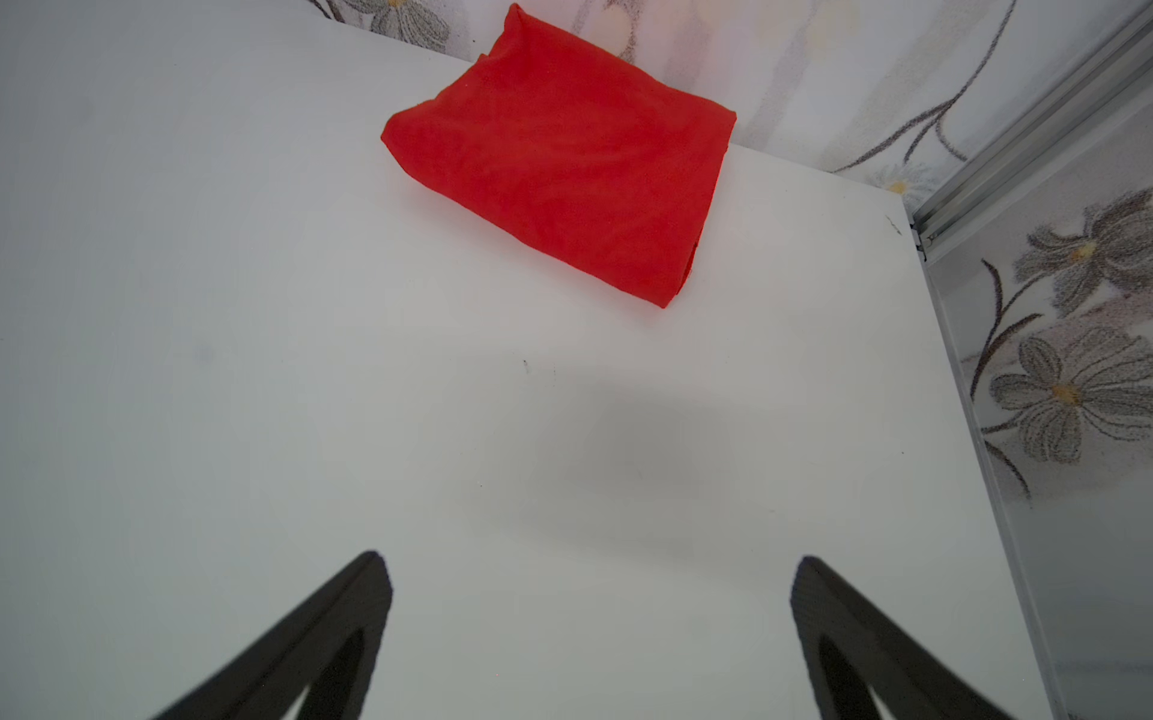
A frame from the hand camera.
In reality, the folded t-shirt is 23.3cm wide.
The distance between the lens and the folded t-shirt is 32.0cm.
